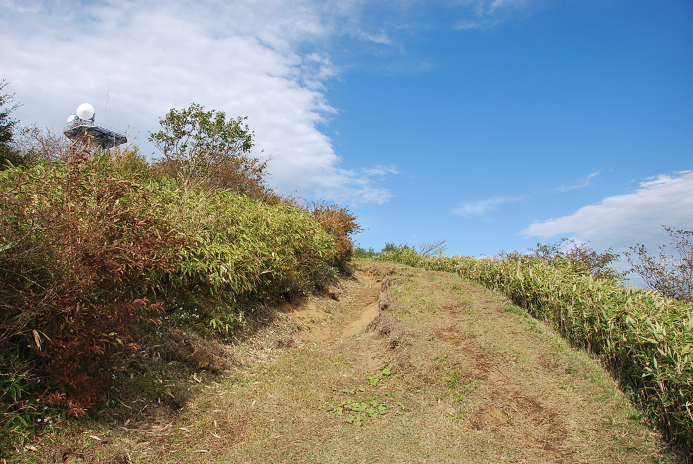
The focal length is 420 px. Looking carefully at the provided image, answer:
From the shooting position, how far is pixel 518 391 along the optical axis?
462cm

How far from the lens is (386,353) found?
18.2ft

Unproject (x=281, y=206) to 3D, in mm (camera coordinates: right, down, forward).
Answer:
(-1470, -564, 9516)

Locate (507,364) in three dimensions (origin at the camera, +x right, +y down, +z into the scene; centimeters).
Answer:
(198, 162, 519)

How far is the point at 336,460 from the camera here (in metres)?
3.45

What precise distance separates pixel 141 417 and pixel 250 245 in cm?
310

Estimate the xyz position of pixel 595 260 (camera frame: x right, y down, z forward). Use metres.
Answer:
(6.23, 0.71, 10.59)

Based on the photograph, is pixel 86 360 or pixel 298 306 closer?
pixel 86 360

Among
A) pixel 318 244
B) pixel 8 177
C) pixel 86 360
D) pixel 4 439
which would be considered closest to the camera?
pixel 4 439

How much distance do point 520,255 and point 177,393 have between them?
8.76 m

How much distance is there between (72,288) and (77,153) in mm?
1173

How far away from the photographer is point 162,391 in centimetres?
397

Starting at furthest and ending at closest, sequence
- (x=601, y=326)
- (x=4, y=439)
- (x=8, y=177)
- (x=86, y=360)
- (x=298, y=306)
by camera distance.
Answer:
(x=298, y=306)
(x=601, y=326)
(x=8, y=177)
(x=86, y=360)
(x=4, y=439)

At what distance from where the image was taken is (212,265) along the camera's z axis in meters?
5.41

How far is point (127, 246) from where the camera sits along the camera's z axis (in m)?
3.44

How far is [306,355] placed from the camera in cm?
573

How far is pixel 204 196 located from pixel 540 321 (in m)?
5.63

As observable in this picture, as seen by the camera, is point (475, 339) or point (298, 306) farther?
point (298, 306)

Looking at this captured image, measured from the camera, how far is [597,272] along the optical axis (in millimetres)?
9508

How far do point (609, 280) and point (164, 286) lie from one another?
6.57 meters

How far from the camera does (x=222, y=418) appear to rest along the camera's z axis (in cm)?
389

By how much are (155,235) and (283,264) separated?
3.31 m

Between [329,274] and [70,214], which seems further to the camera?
[329,274]
